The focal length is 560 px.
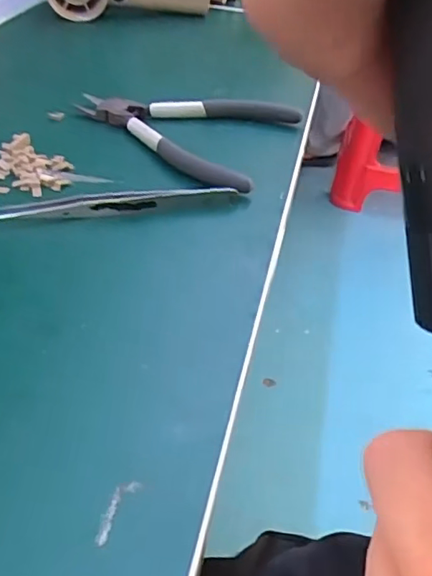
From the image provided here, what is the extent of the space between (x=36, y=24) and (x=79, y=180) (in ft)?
0.907

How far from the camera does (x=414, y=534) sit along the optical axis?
0.355ft

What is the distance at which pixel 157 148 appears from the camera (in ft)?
1.148

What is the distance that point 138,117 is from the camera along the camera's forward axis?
0.369m

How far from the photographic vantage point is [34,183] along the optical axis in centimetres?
31.6

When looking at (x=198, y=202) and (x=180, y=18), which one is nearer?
(x=198, y=202)

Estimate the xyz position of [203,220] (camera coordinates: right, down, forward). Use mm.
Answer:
(-6, -37, 306)

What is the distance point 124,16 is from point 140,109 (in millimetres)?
225

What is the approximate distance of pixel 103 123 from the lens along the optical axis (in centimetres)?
37.8

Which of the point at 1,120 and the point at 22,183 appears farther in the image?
the point at 1,120

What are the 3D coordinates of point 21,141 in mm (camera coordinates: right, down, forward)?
(-118, -90, 346)

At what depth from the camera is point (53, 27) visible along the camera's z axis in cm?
51.7

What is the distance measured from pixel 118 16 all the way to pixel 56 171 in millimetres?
296

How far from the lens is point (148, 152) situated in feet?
1.164

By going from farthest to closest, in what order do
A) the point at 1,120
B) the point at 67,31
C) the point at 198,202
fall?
the point at 67,31 > the point at 1,120 > the point at 198,202

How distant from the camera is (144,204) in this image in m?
0.301

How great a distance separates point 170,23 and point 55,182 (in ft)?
0.964

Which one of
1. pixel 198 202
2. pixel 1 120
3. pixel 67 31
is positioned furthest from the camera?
pixel 67 31

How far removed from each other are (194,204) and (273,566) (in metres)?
0.203

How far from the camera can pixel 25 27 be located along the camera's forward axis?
1.685ft

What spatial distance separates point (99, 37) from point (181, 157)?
9.51 inches

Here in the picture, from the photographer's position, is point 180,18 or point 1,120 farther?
point 180,18

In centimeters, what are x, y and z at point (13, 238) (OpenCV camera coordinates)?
(-9.9, -2.4, 27.8)
